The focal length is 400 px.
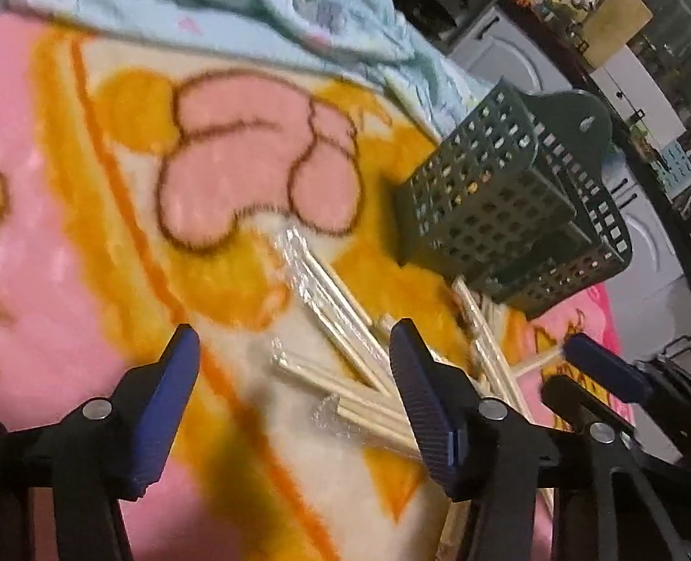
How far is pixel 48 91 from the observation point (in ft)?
0.496

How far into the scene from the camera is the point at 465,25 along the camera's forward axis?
4.012 ft

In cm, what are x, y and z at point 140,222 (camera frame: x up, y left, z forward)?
(2.5, 9.2, 16.2)

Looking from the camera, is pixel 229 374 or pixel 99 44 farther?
pixel 99 44

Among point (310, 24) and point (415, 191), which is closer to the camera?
point (415, 191)

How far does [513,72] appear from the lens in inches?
48.43

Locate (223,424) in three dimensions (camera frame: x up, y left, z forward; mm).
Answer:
(-59, 48, 149)

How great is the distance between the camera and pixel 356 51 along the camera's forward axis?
0.318 metres

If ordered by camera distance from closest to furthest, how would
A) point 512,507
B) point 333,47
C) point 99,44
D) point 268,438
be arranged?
point 512,507, point 268,438, point 99,44, point 333,47

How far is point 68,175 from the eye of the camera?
0.146m

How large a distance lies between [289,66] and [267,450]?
0.913 feet

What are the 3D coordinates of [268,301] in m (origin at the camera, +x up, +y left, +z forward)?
(-0.010, 0.036, 0.187)

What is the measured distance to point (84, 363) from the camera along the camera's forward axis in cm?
12.4

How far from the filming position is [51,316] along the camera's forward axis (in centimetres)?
12.2

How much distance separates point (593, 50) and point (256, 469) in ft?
6.692

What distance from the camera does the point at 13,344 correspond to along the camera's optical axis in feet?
0.354

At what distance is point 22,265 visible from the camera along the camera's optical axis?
0.394ft

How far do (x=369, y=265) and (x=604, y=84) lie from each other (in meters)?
1.925

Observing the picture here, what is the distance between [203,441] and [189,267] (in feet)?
0.253

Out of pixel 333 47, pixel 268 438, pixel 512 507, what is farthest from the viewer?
pixel 333 47

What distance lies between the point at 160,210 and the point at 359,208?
131mm

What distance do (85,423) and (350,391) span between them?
13.0 cm

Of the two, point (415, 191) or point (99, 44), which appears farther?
point (415, 191)
